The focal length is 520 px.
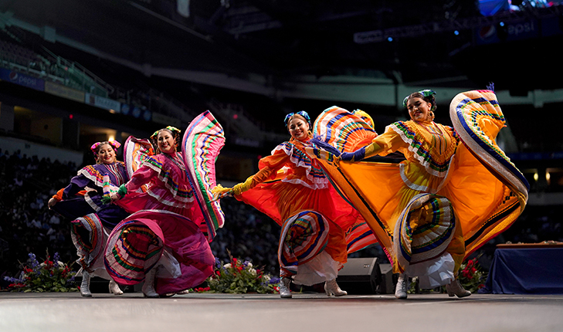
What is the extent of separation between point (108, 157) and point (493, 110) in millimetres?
4039

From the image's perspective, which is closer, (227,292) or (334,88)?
(227,292)

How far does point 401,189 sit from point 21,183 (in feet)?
33.4

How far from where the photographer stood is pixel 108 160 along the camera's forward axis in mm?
5879

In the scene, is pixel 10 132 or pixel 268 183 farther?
pixel 10 132

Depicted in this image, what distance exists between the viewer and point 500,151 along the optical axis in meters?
3.97

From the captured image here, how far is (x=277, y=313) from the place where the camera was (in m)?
2.74

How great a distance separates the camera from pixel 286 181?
16.3 ft

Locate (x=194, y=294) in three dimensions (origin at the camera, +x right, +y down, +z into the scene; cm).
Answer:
(-105, 155, 629)

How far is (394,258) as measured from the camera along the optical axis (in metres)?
4.06

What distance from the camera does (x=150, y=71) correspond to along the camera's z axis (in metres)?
19.9

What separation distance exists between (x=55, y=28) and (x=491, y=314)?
17.4 metres

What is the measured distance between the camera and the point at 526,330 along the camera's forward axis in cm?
204

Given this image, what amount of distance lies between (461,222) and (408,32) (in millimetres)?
11225

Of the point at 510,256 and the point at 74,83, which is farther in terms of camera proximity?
the point at 74,83

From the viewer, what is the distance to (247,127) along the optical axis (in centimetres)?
2205

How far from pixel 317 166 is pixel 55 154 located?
38.5 ft

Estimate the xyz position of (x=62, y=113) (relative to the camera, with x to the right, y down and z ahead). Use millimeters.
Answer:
(-6596, -1573, 15742)

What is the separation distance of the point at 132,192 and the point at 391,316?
11.1 feet

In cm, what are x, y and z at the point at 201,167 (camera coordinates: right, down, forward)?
(-78, 1, 509)

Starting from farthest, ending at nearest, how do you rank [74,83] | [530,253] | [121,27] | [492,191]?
[121,27] > [74,83] > [530,253] > [492,191]

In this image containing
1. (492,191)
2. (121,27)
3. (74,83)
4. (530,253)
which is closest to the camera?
(492,191)

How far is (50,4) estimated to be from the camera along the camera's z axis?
1722cm
